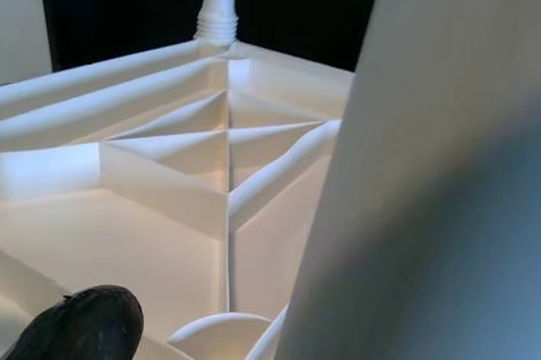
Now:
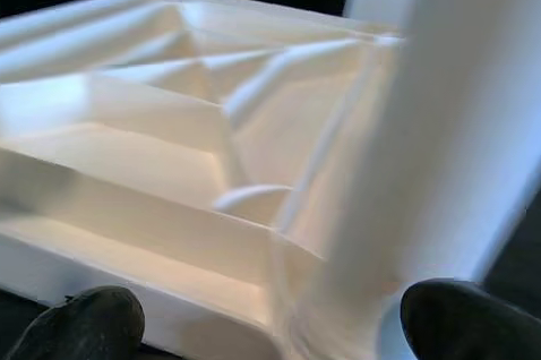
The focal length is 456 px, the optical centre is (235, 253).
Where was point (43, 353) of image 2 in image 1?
on the gripper
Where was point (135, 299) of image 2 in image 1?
on the gripper
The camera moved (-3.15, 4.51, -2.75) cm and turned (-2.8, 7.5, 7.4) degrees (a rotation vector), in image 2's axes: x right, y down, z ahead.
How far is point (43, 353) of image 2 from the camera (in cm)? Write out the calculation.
In image 1: it moves with the camera, so can't triangulate
Depth ≈ 6.6 cm
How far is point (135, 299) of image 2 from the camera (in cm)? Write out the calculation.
In image 1: it moves with the camera, so can't triangulate
Depth ≈ 10.1 cm
